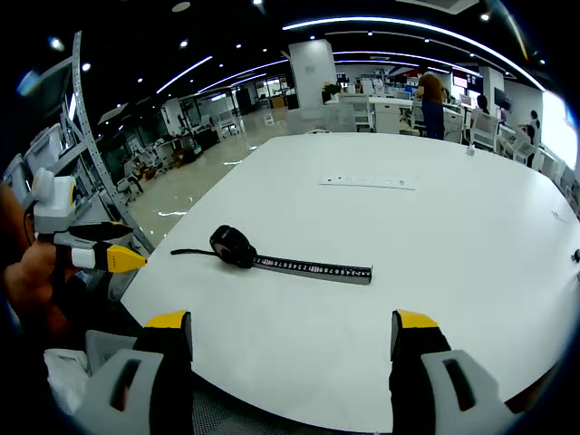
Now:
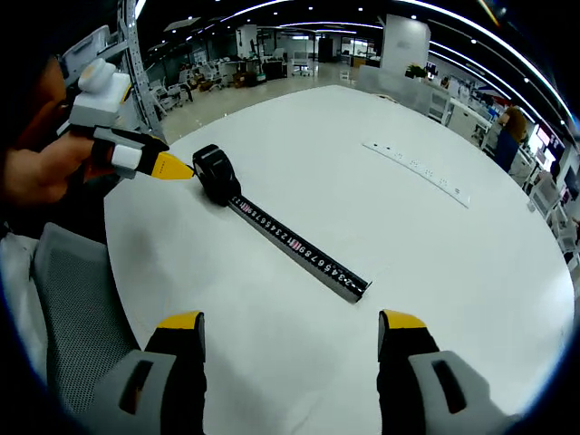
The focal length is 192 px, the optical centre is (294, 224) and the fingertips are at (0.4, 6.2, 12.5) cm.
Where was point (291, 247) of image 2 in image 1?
[313, 272]
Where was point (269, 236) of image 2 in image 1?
[295, 272]
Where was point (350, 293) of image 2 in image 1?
[363, 279]
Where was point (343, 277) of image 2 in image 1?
[355, 272]
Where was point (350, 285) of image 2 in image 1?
[361, 275]
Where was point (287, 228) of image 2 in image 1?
[305, 262]
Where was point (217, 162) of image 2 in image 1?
[235, 237]
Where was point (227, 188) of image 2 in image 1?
[249, 254]
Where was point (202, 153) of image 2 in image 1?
[220, 234]
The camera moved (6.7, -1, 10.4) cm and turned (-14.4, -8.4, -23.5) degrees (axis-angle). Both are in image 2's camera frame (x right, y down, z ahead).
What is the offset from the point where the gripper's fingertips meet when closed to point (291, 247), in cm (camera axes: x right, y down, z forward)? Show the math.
Match in image 1: (313, 272)
Lens distortion: small
Corrected for the turn = (313, 272) rotated by (14.4, 8.4, 23.5) degrees = (329, 234)
Disparity in x = 329 - 291 = 38 px
Pixels from centre = 329 - 294 = 35 px
Depth = (focal length * move right - pixels from centre * move ahead) / disparity = (192 * 6.7 - 35 * 10.4) / 38 = (1286.4 - 364) / 38 = 922.4 / 38 = 24.3 cm
Right of the camera = (x - centre x) * depth / focal length = (291 - 294) * 24.3 / 192 = -0.4 cm
Down from the camera = (y - centre y) * depth / focal length = (247 - 224) * 24.3 / 192 = 2.9 cm
Offset = (right, down, depth) - fingertips = (-0.4, 2.9, 24.3) - (0.4, 6.2, 12.5) = (-0.8, -3.3, 11.8) cm
If I closed now, would that point be between the fingertips? no
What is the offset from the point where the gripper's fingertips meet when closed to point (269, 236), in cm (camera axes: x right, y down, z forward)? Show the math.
Match in image 1: (295, 272)
Lens distortion: small
Corrected for the turn = (295, 272) rotated by (14.4, 8.4, 23.5) degrees = (313, 226)
Disparity in x = 313 - 269 = 44 px
Pixels from centre = 313 - 294 = 19 px
Depth = (focal length * move right - pixels from centre * move ahead) / disparity = (192 * 6.7 - 19 * 10.4) / 44 = (1286.4 - 197.6) / 44 = 1088.8 / 44 = 24.7 cm
Right of the camera ~ -3.3 cm
Down from the camera ~ 1.7 cm
Offset = (right, down, depth) - fingertips = (-3.3, 1.7, 24.7) - (0.4, 6.2, 12.5) = (-3.7, -4.5, 12.2) cm
If I closed now, would that point be between the fingertips? no
